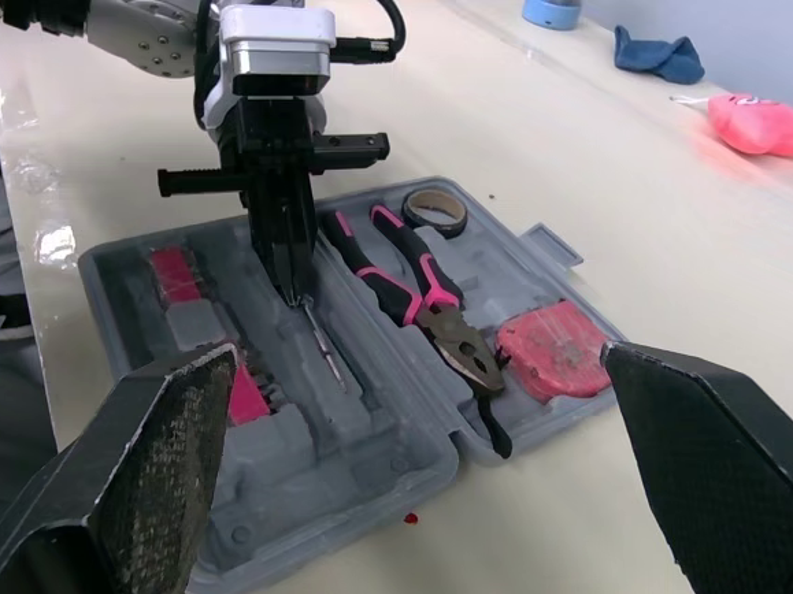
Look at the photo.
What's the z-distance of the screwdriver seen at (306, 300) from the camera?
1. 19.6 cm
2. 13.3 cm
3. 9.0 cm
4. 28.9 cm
4
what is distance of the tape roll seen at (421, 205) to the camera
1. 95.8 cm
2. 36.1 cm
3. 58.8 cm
2
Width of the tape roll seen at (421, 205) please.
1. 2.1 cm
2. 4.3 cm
2
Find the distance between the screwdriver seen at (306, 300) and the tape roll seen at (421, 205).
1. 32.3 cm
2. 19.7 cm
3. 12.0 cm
3
